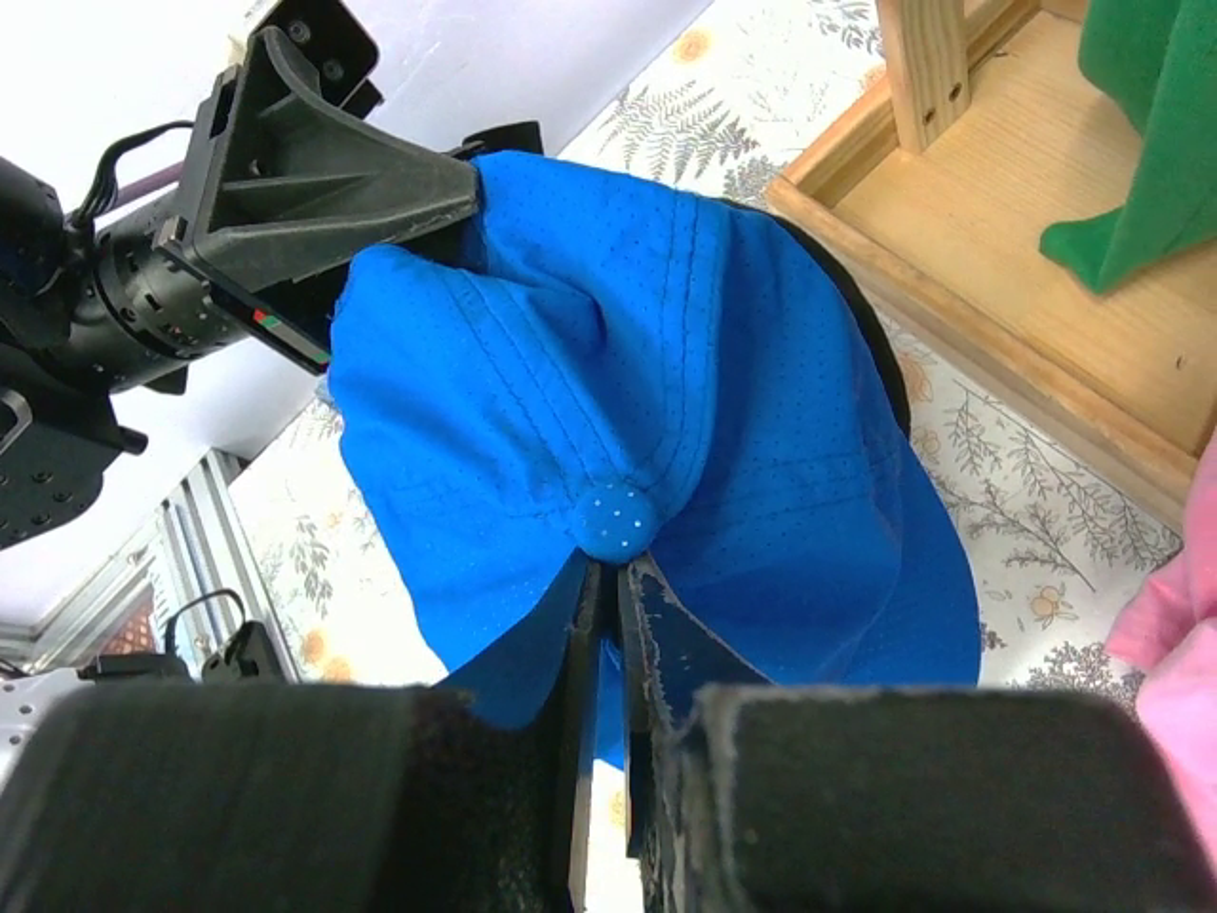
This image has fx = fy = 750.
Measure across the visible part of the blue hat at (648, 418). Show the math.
Actual size: about 13.5 cm
Endpoints: (338, 404), (900, 430)
Size in the image = sqrt((900 - 338)^2 + (430 - 404)^2) = 563 px
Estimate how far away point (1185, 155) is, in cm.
26.2
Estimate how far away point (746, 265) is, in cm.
16.9
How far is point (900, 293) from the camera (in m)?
0.43
